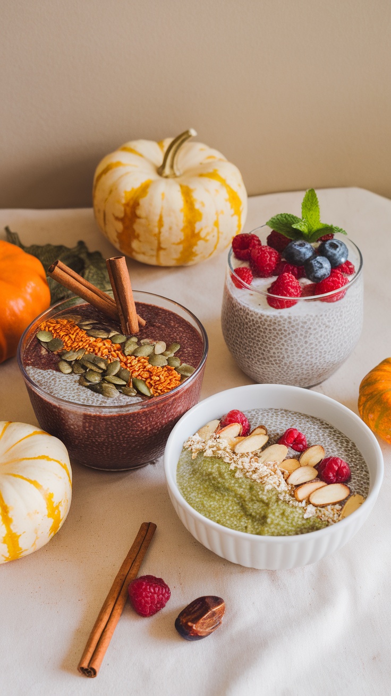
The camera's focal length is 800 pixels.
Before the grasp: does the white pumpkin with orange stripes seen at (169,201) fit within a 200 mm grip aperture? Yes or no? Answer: Yes
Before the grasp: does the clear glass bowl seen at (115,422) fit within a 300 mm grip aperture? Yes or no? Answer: Yes
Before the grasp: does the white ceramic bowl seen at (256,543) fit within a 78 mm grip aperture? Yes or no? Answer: No
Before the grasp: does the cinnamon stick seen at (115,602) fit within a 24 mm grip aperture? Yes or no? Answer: Yes
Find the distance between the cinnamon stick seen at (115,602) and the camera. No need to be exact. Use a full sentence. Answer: From where the picture was taken, the cinnamon stick seen at (115,602) is about 48 cm away.
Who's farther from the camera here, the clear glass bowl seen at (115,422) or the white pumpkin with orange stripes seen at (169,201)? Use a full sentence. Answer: Between the clear glass bowl seen at (115,422) and the white pumpkin with orange stripes seen at (169,201), the one lying at greater depth is the white pumpkin with orange stripes.
